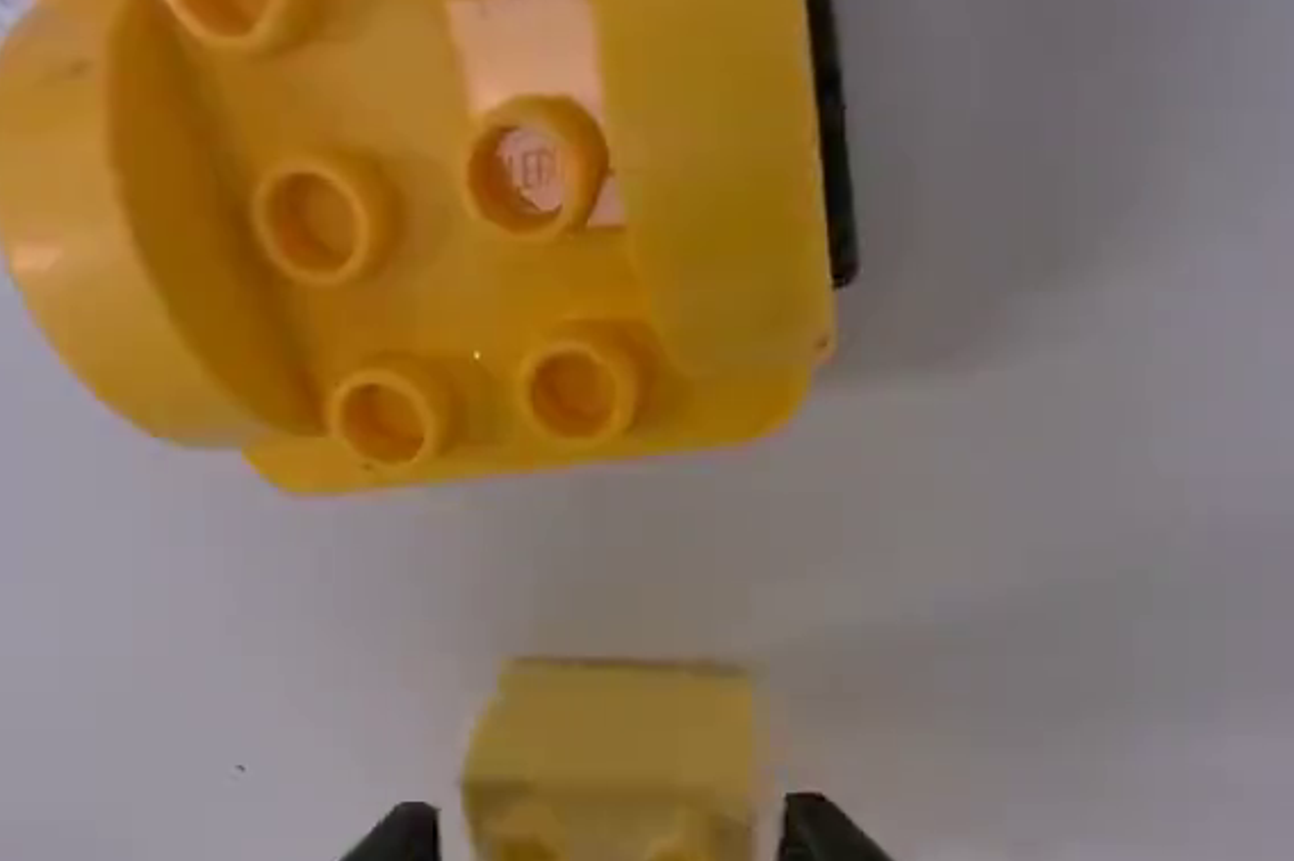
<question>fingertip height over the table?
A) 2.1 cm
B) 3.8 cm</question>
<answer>A</answer>
